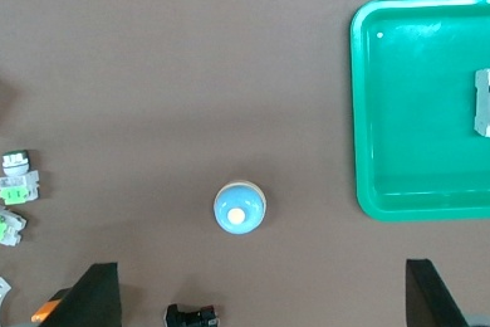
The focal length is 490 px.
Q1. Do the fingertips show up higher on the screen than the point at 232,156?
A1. No.

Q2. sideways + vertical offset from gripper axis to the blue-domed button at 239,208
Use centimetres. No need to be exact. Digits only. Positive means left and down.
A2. (5, 13)

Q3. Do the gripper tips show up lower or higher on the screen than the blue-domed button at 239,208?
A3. Lower.

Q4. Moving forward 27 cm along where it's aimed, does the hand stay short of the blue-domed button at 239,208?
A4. Yes.

